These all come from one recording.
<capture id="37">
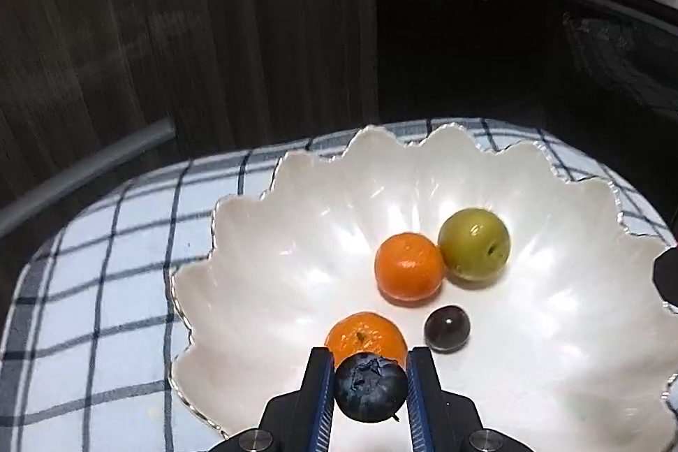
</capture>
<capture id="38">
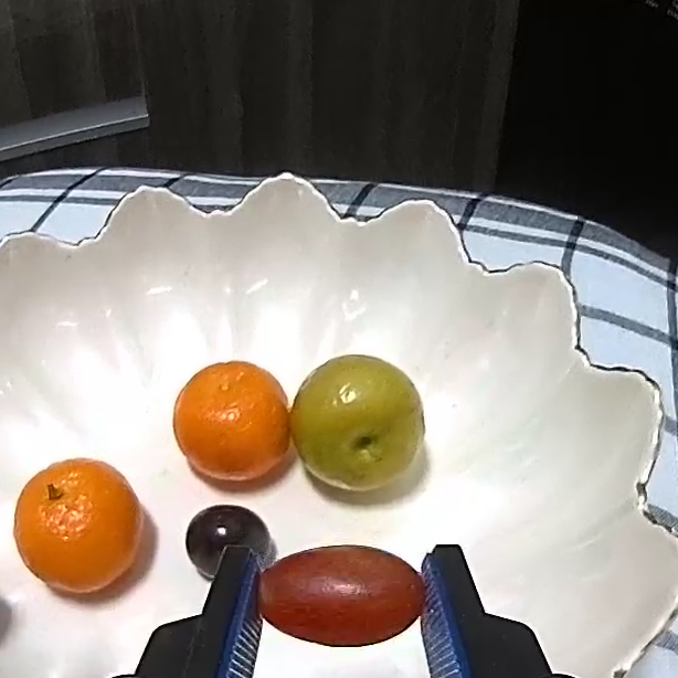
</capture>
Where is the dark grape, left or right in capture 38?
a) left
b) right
a
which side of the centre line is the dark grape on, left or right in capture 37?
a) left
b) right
b
